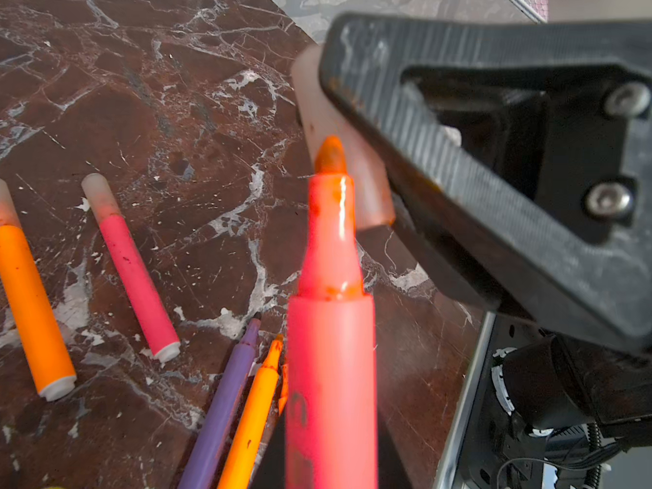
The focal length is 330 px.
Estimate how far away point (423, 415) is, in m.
0.265
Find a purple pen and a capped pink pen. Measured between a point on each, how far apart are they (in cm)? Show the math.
Purple pen: at (221, 416), depth ≈ 19.3 cm
Capped pink pen: at (132, 278), depth ≈ 21.0 cm
Gap across the image ≈ 9.6 cm
Depth gap = 21.0 - 19.3 = 1.7 cm
Distance = sqrt(gap across the image^2 + depth gap^2) = sqrt(9.6^2 + 1.7^2) = 9.7 cm
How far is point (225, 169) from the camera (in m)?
0.306
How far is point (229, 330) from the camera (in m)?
0.232
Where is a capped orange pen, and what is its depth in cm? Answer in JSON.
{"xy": [24, 303], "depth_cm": 17.9}
